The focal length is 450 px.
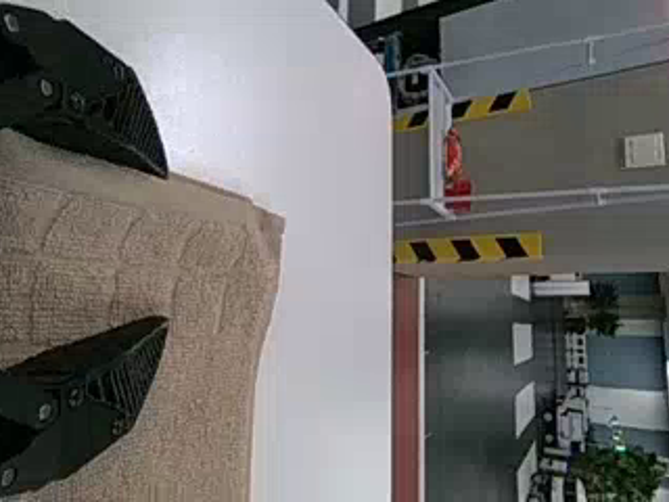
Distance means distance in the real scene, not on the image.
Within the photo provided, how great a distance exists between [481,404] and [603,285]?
10.05m

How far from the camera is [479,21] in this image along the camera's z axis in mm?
2079

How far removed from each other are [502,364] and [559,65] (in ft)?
13.48

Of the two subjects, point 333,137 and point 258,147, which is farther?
point 333,137

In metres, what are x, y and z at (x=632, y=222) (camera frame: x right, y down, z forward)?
(1.085, -0.103, 1.650)

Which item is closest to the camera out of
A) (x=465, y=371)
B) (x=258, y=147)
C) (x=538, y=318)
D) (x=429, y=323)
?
(x=258, y=147)

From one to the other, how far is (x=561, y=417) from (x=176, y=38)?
31.477 ft

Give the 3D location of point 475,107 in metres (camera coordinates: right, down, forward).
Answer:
(0.628, -0.638, 2.017)

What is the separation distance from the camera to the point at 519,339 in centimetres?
647.2

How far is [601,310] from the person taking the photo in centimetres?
1228.6

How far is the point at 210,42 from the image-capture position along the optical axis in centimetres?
23.9

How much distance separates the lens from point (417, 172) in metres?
2.09

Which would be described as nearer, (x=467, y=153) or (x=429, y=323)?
(x=467, y=153)

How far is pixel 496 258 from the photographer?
1.92m

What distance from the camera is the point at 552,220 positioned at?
1783 mm

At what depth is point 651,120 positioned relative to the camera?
1.67 meters

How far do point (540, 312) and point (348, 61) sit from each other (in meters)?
9.42

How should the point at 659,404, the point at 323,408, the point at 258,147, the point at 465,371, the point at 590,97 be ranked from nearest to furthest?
the point at 258,147 < the point at 323,408 < the point at 590,97 < the point at 465,371 < the point at 659,404

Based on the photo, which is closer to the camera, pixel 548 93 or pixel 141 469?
pixel 141 469

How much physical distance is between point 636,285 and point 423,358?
11684 millimetres

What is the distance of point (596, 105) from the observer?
177.6cm

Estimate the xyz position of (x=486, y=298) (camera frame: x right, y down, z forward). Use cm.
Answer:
(155.6, 48.4, 466.8)

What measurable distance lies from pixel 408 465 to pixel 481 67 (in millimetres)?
2191
